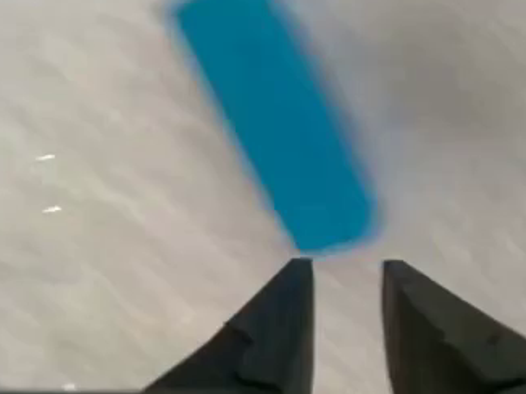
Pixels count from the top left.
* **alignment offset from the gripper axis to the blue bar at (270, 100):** 0.019 metres to the left and 0.028 metres up
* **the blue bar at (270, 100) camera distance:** 0.146 metres
